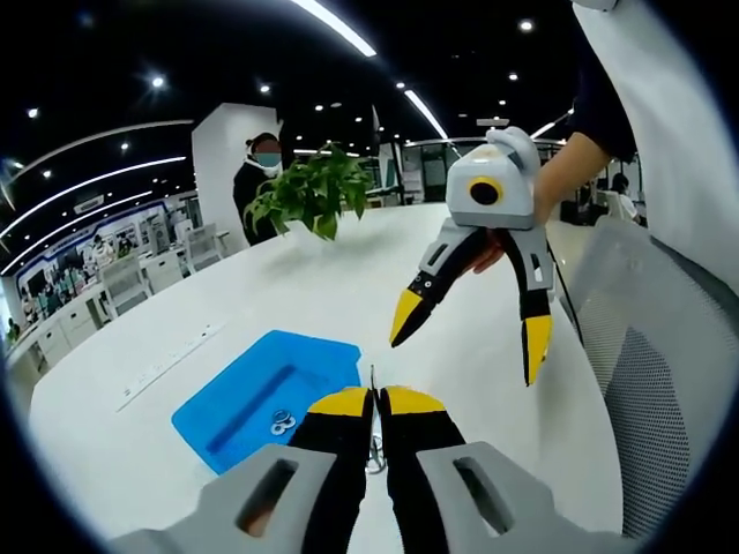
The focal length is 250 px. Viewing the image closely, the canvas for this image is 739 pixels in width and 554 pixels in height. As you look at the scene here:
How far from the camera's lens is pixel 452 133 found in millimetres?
4874

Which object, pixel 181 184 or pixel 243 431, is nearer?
pixel 243 431

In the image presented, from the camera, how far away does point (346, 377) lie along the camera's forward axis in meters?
0.21

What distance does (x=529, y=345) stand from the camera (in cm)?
13.8

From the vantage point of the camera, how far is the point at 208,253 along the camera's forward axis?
231.5 cm

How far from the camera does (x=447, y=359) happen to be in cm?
26.2

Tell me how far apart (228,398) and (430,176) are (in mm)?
5918

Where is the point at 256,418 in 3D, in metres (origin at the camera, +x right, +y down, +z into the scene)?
(-0.122, 0.146, 0.200)

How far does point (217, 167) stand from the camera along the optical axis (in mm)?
2540

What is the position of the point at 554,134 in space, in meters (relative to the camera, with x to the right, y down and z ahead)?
(4.397, -3.500, 3.935)

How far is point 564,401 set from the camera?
161 millimetres

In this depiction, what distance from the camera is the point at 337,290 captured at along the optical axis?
0.49m

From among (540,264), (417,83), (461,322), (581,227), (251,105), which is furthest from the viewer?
(581,227)

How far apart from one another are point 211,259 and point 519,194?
2.97m

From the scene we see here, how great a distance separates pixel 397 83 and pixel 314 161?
3705 millimetres

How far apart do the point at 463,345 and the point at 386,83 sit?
13.852 ft

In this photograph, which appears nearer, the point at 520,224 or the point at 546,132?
the point at 520,224

